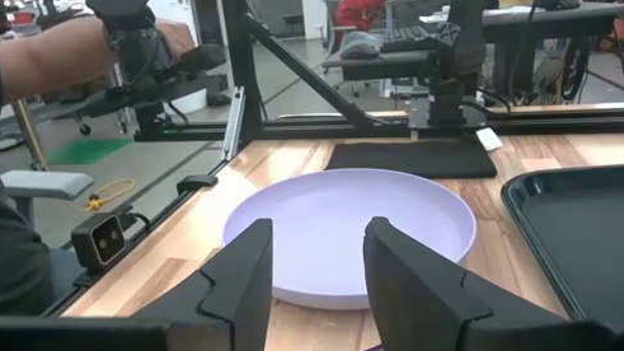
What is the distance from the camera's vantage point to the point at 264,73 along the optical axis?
82.4 centimetres

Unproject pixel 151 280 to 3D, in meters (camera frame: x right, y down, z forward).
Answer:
(-0.163, 0.106, 0.412)

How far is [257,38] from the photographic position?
777 mm

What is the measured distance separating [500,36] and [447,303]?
127.6 cm

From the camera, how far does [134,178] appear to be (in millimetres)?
2601

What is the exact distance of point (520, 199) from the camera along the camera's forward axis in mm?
490

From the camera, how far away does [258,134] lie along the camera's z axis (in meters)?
0.81

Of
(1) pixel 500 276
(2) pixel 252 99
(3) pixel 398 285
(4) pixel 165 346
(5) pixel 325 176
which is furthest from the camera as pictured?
(2) pixel 252 99

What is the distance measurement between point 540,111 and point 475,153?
22.7 centimetres

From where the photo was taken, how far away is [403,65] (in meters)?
0.70

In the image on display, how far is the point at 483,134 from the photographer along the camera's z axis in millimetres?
674

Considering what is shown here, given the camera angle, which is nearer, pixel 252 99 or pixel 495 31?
pixel 252 99

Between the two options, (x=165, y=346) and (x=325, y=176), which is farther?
(x=325, y=176)

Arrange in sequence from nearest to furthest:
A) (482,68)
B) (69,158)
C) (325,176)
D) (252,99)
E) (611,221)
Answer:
(611,221)
(325,176)
(482,68)
(252,99)
(69,158)

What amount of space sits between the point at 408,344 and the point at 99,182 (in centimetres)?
285.9

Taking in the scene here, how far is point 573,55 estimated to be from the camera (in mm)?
1556

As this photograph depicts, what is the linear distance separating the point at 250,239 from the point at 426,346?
0.131 feet

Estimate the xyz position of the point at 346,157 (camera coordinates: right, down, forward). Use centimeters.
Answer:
(5.3, -3.0, 66.4)

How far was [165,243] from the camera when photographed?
0.48 meters

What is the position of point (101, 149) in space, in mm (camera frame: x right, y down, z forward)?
(-1719, -212, 3246)

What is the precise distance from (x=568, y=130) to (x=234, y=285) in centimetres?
76.0

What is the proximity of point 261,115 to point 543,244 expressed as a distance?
0.54 metres

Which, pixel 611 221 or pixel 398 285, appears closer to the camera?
pixel 398 285
